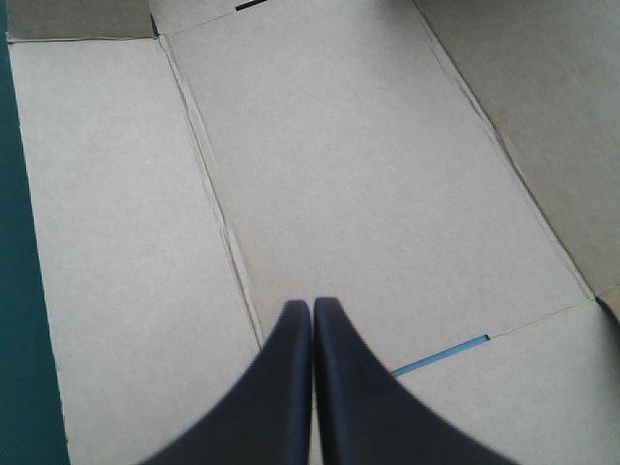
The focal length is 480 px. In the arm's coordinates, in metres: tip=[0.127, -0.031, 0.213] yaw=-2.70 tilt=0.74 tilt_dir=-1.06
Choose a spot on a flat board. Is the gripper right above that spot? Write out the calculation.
Flat board: pixel (339, 174)
Going straight down, the gripper lands at: (329, 366)
Gap right in the image: about 0.012 m
Gap up in the image: about 0.117 m
Image right, in the arm's axes = (cos(yaw), sin(yaw)) = (cos(-2.70), sin(-2.70)) = (-0.904, -0.427)
Image up, in the arm's axes = (-sin(yaw), cos(yaw)) = (0.427, -0.904)
Move = gap right * image right + gap up * image up = 0.012 * (-0.904, -0.427) + 0.117 * (0.427, -0.904) = (0.039, -0.111) m
Goal = tip + move = (0.127, -0.031) + (0.039, -0.111) = (0.166, -0.142) m
Length of the move = sqrt(0.039^2 + (-0.111)^2) = 0.118 m
Lined up (within 0.02 m)? 0.118 >= 0.02, so no
